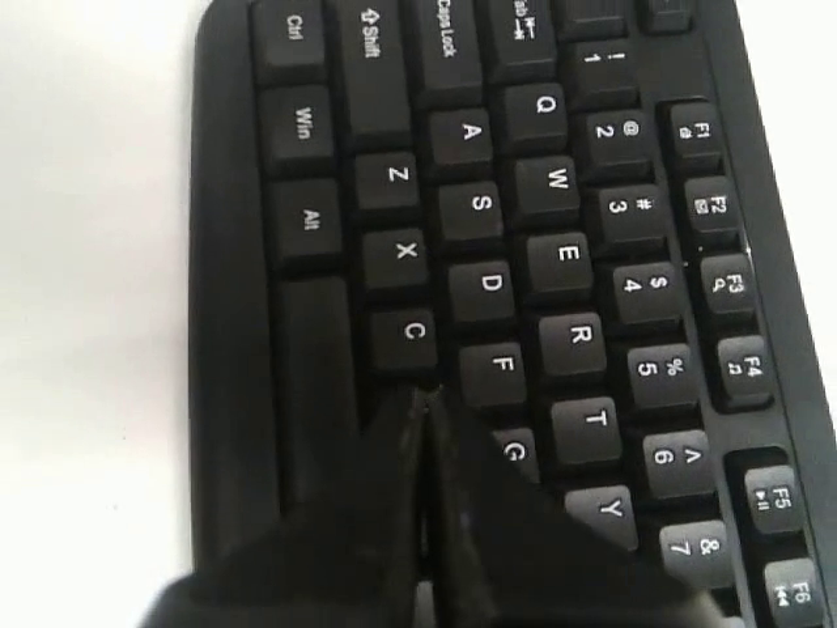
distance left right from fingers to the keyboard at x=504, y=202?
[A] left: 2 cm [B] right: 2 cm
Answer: B
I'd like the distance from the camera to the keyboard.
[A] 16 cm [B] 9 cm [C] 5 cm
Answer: A
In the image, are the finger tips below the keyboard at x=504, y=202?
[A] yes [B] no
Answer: A
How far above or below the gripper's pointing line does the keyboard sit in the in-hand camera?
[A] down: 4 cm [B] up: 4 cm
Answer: B
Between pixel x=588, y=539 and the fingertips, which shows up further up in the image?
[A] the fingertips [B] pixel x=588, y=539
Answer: A
